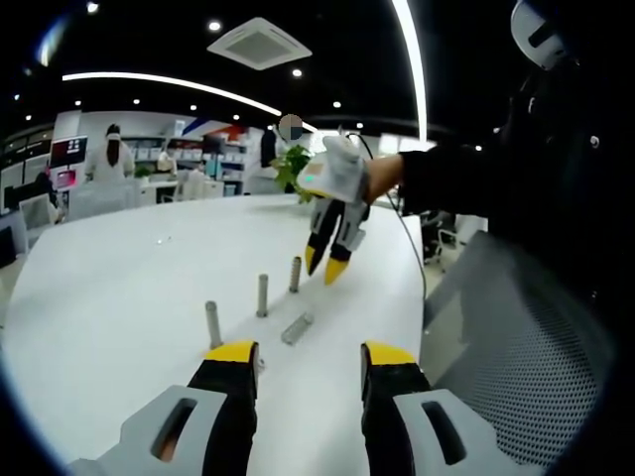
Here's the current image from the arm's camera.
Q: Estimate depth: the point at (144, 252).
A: about 14.3 inches
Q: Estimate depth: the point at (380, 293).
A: about 14.2 inches
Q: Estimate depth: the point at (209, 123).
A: about 157.7 inches
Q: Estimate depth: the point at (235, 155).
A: about 183.0 inches
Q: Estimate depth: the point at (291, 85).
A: about 126.9 inches
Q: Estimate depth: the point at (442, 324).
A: about 9.8 inches
